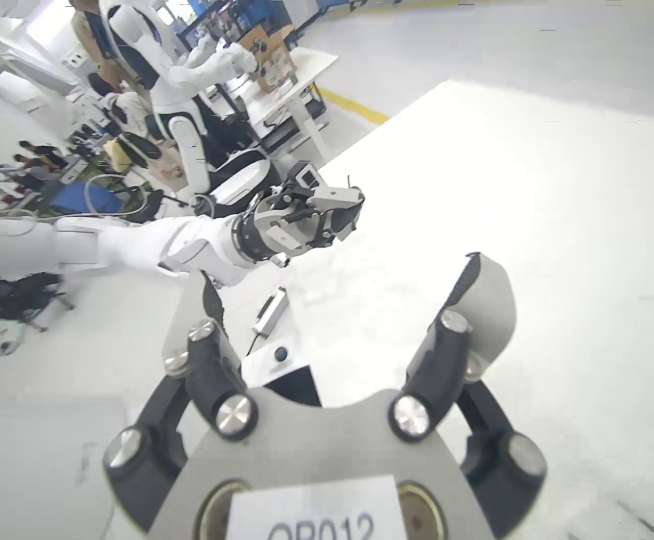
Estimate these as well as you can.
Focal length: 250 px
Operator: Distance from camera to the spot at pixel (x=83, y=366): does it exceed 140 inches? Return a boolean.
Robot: False
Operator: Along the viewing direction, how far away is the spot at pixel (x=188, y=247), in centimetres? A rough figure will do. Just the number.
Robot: 31
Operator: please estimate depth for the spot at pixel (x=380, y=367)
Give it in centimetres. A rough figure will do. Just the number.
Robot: 30
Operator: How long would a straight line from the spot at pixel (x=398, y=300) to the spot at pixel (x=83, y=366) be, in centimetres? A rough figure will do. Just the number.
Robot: 300
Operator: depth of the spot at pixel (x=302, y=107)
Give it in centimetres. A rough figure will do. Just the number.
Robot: 138
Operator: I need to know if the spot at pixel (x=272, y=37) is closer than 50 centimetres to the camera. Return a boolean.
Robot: False
